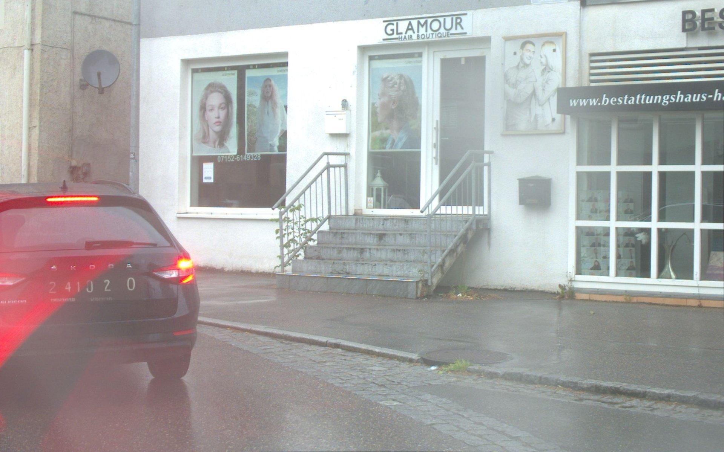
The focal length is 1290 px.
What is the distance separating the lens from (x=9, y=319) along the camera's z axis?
8.31 metres

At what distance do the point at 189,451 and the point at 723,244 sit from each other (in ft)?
33.0

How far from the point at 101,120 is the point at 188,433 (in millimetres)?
15974

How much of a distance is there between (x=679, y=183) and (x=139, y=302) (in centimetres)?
913

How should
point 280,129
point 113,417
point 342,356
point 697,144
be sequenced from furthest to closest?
point 280,129
point 697,144
point 342,356
point 113,417

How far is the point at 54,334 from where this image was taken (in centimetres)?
832

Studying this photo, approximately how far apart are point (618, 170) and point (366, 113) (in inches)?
160

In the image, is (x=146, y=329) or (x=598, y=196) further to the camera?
(x=598, y=196)

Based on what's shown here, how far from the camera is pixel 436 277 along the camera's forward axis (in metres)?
15.7

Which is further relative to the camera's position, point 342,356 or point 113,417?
point 342,356

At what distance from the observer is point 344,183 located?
18.3 metres

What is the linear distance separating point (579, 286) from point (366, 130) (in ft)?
13.0

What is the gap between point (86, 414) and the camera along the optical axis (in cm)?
835

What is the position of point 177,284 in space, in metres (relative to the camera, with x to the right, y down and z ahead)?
(-1.22, 0.42, 8.64)

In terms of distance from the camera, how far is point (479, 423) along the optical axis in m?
8.33

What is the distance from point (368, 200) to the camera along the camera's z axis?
18.2 metres

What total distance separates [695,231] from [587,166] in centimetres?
158

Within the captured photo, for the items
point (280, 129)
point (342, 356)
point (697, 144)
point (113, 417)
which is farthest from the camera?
point (280, 129)

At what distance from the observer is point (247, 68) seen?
1976 cm

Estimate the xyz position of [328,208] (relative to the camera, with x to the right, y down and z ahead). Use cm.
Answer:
(-44, -18, 1840)

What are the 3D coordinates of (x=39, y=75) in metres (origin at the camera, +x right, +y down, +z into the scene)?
(-5.48, -2.48, 22.10)

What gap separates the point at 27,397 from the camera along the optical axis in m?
8.33

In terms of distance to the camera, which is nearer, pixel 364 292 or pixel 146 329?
pixel 146 329
